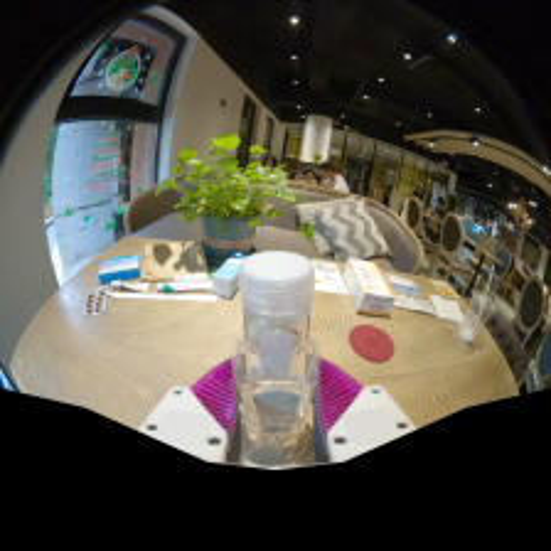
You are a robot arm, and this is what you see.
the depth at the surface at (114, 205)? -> About 108.5 centimeters from the camera.
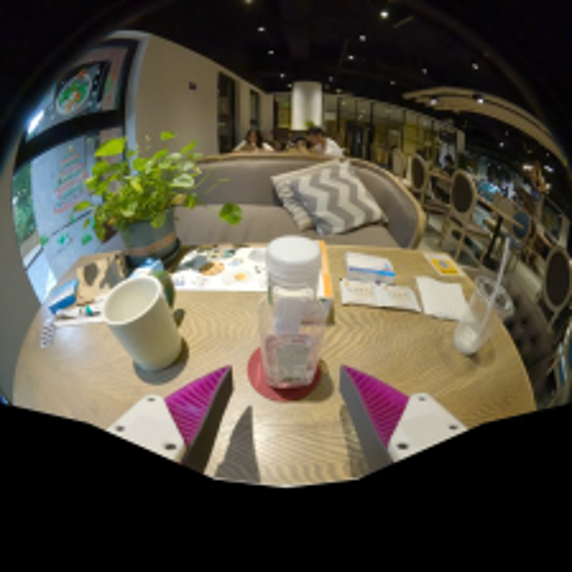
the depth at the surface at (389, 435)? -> About 7.0 centimeters from the camera.
